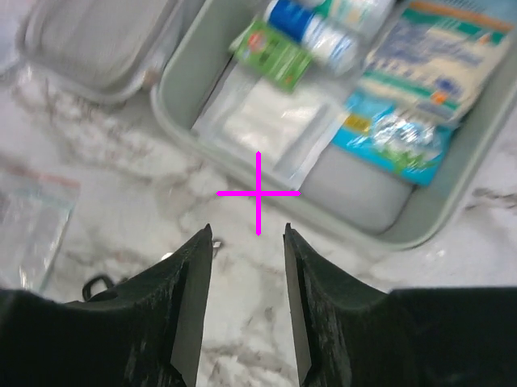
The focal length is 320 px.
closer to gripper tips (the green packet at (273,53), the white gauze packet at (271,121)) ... white gauze packet
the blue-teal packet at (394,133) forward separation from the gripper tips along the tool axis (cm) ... 12.1
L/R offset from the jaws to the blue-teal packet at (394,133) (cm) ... right 11.6
